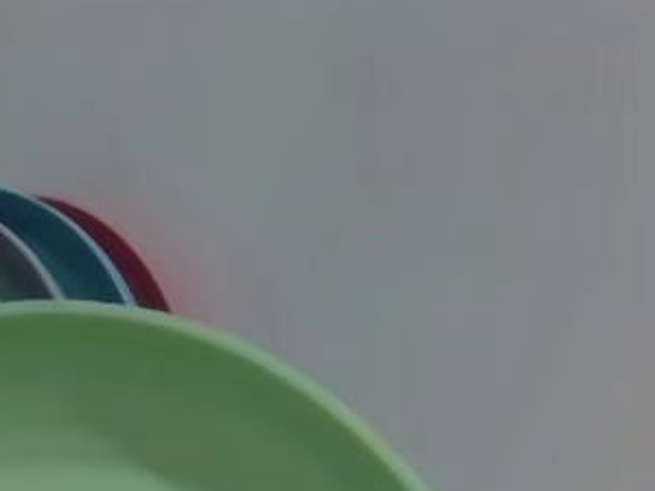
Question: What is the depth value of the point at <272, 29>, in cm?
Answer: 54.3 centimeters.

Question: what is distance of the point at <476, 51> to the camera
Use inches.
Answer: 19.9 inches.

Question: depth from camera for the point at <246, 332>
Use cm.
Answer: 54.0 centimeters.

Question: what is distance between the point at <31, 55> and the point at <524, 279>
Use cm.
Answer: 25.3 centimeters.

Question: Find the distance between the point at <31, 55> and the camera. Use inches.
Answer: 23.6 inches.

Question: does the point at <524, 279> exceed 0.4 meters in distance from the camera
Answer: Yes.

